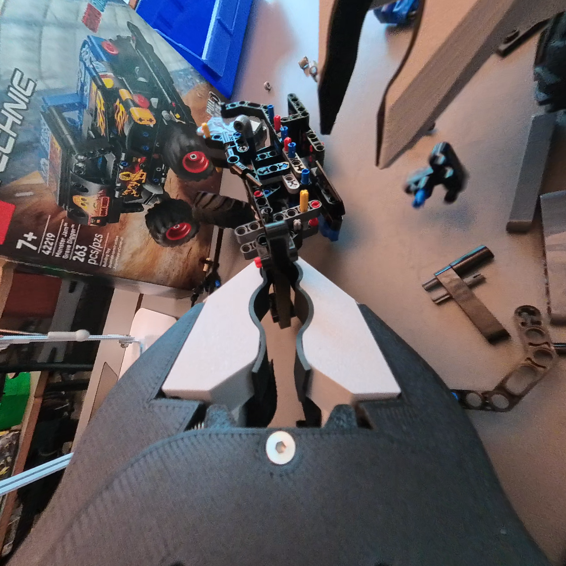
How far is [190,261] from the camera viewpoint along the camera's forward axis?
26.4 centimetres

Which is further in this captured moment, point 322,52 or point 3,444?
point 3,444

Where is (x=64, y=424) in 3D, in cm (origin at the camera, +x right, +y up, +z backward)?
(-142.5, -92.5, -154.8)

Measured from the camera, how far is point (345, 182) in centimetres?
17.7

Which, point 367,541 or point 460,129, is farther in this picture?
point 460,129

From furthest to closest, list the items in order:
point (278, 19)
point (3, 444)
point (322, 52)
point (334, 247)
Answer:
point (3, 444) → point (278, 19) → point (334, 247) → point (322, 52)

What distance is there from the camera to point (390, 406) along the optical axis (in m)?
0.06

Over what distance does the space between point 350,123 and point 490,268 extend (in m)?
0.14

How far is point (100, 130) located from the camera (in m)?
0.21

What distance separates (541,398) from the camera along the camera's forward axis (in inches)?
3.70

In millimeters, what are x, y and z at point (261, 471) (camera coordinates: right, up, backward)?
(-4, -36, -46)

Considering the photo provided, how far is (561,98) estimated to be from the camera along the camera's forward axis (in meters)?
0.09

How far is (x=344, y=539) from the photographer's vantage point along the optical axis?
38mm

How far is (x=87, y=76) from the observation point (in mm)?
200

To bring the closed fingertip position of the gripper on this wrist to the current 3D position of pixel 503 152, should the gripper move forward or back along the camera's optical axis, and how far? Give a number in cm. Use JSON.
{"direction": "back", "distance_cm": 3.3}

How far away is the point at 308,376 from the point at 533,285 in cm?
10.8

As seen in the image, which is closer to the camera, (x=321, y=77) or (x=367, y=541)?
(x=367, y=541)

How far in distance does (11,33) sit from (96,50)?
54 mm

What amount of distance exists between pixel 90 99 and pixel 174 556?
0.30 meters

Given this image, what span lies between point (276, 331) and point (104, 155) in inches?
8.38

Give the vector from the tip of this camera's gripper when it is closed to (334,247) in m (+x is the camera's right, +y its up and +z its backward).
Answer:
(0.037, 0.010, -0.020)

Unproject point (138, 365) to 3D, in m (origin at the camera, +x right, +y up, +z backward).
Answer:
(-0.043, -0.024, -0.071)

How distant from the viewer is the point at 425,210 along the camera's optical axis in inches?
5.39

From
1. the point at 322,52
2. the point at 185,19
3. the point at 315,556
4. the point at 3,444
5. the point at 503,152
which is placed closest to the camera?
the point at 315,556

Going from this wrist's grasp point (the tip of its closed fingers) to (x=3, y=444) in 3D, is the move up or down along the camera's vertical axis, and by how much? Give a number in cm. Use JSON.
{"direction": "down", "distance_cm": 86.2}

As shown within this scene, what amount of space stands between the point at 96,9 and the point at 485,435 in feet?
1.34

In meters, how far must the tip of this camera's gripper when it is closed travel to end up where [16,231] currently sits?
0.19
